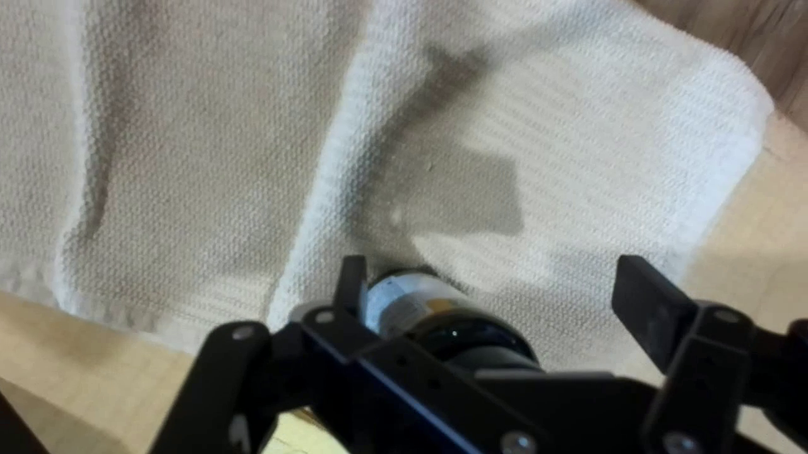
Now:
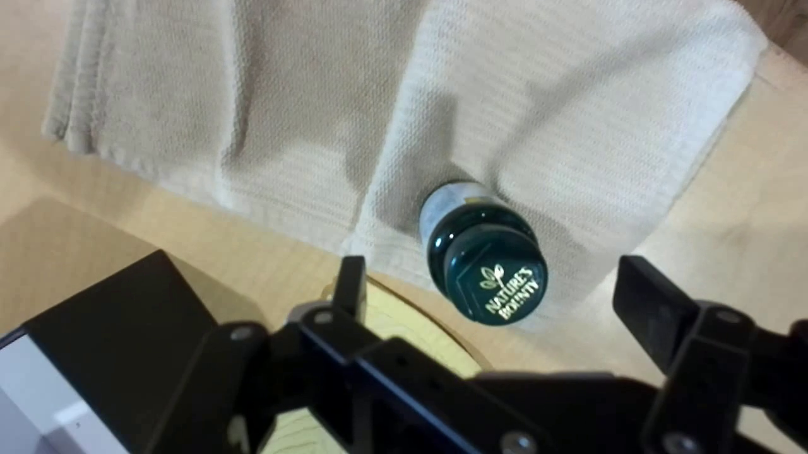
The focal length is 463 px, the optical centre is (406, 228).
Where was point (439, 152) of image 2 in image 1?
[375, 235]
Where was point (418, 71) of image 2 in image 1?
[347, 129]
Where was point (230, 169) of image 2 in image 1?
[77, 258]
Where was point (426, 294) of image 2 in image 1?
hidden
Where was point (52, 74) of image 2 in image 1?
out of view
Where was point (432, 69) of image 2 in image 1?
[364, 126]
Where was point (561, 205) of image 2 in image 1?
[534, 301]
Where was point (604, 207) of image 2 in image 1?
[587, 303]
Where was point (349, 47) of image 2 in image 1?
[253, 95]
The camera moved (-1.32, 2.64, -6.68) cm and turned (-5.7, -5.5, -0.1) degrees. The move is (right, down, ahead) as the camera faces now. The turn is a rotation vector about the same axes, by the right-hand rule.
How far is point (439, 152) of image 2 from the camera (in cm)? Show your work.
Match in image 1: (375, 235)
Lens distortion: small
Corrected for the turn = (375, 235) rotated by (5.7, 5.5, 0.1) degrees = (420, 189)
Disparity in y = 189 − 152 = 37 px
Pixels from centre = 189 − 228 = -39 px
Depth = (focal length × move down − pixels from centre × move ahead) / disparity = (463 × 2.64 − (-39) × (-6.68)) / 37 = (1222.32 − 260.52) / 37 = 961.8 / 37 = 26.0 cm
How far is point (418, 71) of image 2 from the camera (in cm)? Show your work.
Match in image 1: (347, 129)
Lens distortion: small
Corrected for the turn = (347, 129) rotated by (5.7, 5.5, 0.1) degrees = (391, 80)
Disparity in x = 391 − 418 = -27 px
Pixels from centre = 391 − 406 = -15 px
Depth = (focal length × move right − pixels from centre × move ahead) / disparity = (463 × (-1.32) − (-15) × (-6.68)) / (-27) = (-611.16 − 100.2) / (-27) = -711.36 / (-27) = 26.3 cm
